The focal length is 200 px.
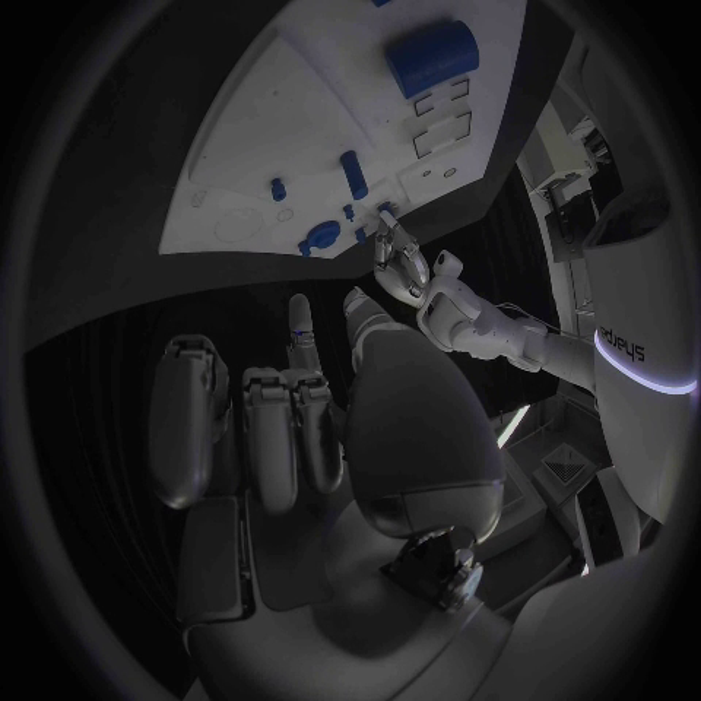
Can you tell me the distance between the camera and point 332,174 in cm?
17.4

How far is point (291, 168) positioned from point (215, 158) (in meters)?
0.069

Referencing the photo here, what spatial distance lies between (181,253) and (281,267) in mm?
228

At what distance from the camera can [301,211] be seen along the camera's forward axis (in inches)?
9.44

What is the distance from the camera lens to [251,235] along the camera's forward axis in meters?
0.240

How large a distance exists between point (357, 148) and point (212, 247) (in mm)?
206

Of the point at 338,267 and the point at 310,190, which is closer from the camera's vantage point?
the point at 310,190

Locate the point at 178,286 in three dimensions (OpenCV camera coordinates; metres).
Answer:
(-0.276, -0.083, 0.249)

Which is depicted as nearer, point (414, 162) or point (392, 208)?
point (414, 162)

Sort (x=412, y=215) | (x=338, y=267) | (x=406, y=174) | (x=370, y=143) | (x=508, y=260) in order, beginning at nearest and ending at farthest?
1. (x=370, y=143)
2. (x=406, y=174)
3. (x=412, y=215)
4. (x=338, y=267)
5. (x=508, y=260)

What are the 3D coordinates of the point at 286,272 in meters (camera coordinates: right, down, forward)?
(-0.141, -0.148, 0.447)

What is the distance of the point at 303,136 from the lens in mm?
118

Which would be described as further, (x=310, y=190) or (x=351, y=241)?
(x=351, y=241)

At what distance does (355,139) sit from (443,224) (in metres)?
0.518

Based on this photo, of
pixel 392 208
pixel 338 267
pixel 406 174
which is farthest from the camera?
pixel 338 267

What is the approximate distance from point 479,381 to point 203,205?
1.517m

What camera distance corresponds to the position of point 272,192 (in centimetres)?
15.3

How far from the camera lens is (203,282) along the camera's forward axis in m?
0.287

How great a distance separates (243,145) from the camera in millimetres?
101

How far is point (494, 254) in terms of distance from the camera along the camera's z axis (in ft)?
3.301

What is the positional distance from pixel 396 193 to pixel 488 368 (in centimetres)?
127.0

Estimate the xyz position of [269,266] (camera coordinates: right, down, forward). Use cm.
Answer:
(-15.5, -13.5, 37.0)

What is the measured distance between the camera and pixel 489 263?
1.032 meters
